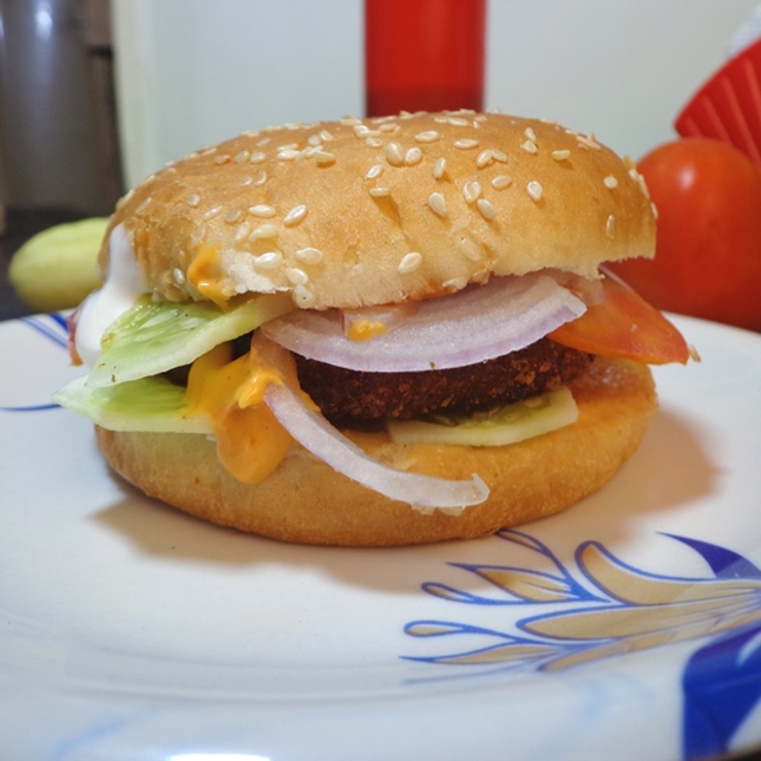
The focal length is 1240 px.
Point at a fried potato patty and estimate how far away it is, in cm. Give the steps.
Location: (437, 383)
Opposite edges: (313, 397), (587, 367)
Apparent size = sqrt((587 - 313)^2 + (397 - 367)^2) = 276 px
Physical size ≈ 5.0 cm
Depth = focal length * physical size / apparent size = 1240 * 5.0 / 276 = 22.5 cm
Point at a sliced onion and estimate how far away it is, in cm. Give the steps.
Location: (439, 328)
Opposite edges: (273, 339), (583, 306)
Apparent size = sqrt((583 - 273)^2 + (339 - 306)^2) = 312 px
Physical size ≈ 5.4 cm
Depth = focal length * physical size / apparent size = 1240 * 5.4 / 312 = 21.5 cm
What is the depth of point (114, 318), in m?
0.23
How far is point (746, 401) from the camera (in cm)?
28.2
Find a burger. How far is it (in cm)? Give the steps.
Location: (377, 327)
Opposite edges: (72, 354), (648, 305)
Apparent size = sqrt((648 - 72)^2 + (354 - 305)^2) = 578 px
Physical size ≈ 10.2 cm
Depth = focal length * physical size / apparent size = 1240 * 10.2 / 578 = 21.9 cm
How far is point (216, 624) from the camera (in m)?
0.20
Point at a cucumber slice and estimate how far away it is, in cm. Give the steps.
Location: (176, 335)
Opposite edges: (93, 368), (289, 299)
Apparent size = sqrt((289 - 93)^2 + (368 - 299)^2) = 208 px
Physical size ≈ 3.6 cm
Depth = focal length * physical size / apparent size = 1240 * 3.6 / 208 = 21.5 cm
